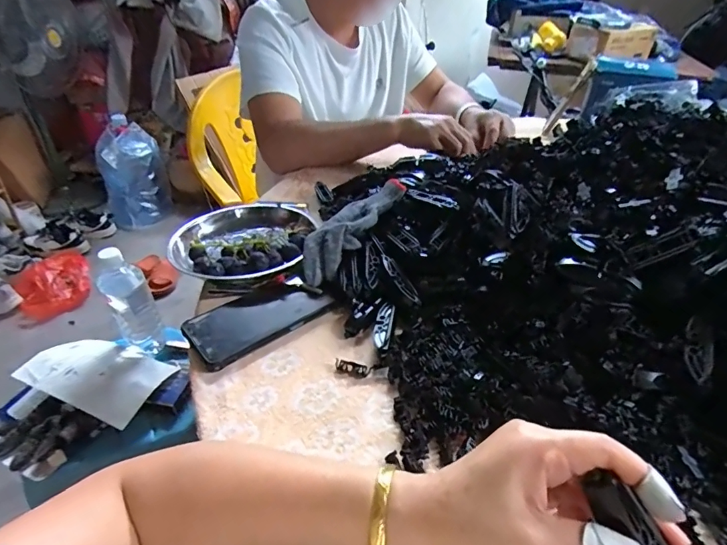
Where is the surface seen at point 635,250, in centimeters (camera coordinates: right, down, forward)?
(24.6, -2.0, 40.8)

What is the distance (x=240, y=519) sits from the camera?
268mm

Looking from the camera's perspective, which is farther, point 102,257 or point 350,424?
point 102,257

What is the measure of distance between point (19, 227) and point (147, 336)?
198.2 centimetres

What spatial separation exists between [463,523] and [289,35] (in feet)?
3.081

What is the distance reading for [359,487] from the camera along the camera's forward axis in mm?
253

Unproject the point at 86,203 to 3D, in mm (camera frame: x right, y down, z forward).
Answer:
(-1553, -389, 2534)

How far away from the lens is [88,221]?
2.268 meters

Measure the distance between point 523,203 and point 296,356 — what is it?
282 millimetres

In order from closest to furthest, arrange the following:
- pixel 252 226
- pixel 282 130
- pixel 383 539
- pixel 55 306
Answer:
1. pixel 383 539
2. pixel 252 226
3. pixel 282 130
4. pixel 55 306

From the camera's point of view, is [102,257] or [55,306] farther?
[55,306]

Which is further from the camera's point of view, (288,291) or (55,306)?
(55,306)

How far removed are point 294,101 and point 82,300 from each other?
1.373m

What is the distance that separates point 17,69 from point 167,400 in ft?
7.538

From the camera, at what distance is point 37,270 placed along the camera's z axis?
1.907m

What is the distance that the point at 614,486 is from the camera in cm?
21.2

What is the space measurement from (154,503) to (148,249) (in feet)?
6.714

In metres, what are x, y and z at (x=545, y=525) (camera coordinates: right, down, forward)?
(0.084, 0.116, 0.208)

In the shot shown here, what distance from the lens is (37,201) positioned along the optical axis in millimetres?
2353

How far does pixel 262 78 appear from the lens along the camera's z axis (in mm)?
902

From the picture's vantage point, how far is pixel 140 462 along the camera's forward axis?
30.1 centimetres

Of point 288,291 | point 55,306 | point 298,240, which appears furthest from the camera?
point 55,306

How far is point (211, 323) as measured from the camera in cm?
47.6
